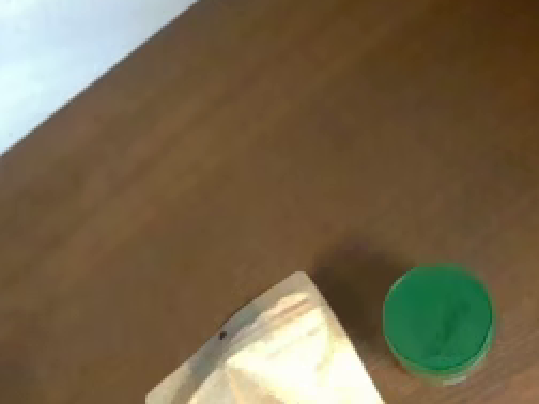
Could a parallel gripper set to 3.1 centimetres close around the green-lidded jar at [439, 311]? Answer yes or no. No.
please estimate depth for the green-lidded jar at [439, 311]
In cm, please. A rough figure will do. 42 centimetres.
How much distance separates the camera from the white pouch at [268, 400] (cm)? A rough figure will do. 47 centimetres.
